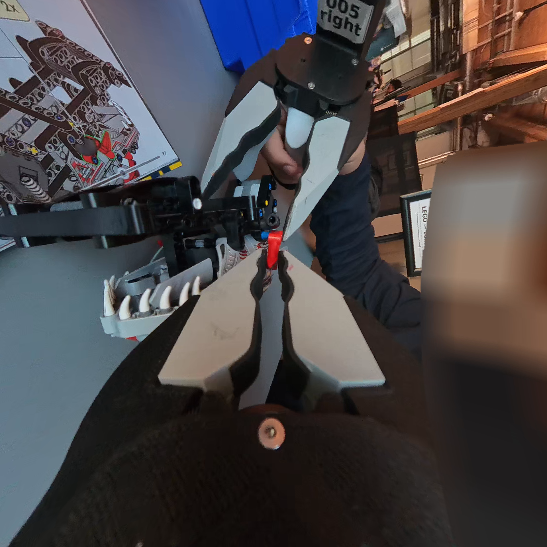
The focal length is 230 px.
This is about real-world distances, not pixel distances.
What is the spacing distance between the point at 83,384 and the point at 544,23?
6.348m

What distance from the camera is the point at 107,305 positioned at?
0.330 ft

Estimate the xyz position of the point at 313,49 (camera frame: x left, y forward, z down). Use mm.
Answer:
(-31, 177, -173)

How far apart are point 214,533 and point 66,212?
3.77 inches

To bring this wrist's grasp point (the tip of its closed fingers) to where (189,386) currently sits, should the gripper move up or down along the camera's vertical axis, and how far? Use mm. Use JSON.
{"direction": "down", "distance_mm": 46}

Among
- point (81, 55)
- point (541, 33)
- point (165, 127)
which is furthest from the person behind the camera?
point (541, 33)

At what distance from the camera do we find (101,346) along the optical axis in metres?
0.127

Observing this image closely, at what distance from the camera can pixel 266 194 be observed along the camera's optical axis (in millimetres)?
187

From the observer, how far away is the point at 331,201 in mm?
315

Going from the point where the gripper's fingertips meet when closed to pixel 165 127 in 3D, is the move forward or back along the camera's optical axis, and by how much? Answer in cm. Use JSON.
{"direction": "forward", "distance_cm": 3.3}

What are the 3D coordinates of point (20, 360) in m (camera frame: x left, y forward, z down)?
(0.111, 0.101, 0.038)

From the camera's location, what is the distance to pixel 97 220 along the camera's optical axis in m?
0.075

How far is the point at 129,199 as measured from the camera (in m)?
0.088

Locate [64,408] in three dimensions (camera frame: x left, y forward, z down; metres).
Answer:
(0.101, 0.111, 0.065)

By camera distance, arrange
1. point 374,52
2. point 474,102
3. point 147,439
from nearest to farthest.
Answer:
1. point 147,439
2. point 374,52
3. point 474,102

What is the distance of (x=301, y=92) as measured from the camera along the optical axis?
0.175 metres

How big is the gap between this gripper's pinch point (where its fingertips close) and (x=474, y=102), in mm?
3998

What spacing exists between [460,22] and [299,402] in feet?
22.220

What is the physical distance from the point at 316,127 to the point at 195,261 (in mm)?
131

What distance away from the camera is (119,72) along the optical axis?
0.157 metres

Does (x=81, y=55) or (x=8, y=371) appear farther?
(x=81, y=55)

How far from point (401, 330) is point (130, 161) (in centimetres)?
40.3

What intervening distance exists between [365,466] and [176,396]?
4.7 cm

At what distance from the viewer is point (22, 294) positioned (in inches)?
4.08

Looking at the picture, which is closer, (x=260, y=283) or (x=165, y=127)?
(x=260, y=283)

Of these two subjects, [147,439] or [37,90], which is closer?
[147,439]

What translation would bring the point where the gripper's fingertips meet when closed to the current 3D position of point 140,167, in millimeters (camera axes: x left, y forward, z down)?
(93, 9, -59)
